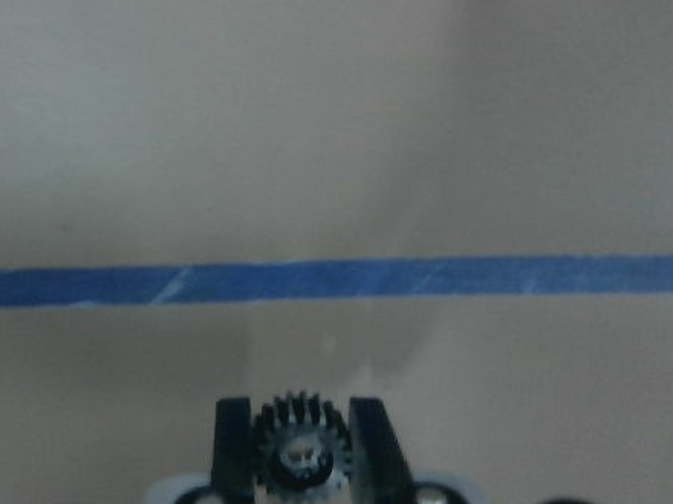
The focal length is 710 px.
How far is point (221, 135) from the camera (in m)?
0.179
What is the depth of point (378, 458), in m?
0.130
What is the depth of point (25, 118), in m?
0.179
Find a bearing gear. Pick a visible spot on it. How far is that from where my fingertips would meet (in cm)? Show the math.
Where the fingertips would meet: at (299, 442), depth ≈ 16.0 cm
Bearing gear: at (299, 431), depth ≈ 15.1 cm
Forward = object depth - fingertip depth = 15.1 - 16.0 = -0.9 cm
Right of the fingertips ≈ -0.1 cm
Down from the fingertips ≈ -0.6 cm
Total distance = sqrt(forward^2 + right^2 + down^2) = sqrt((-0.9)^2 + (-0.1)^2 + (-0.6)^2) = 1.1 cm
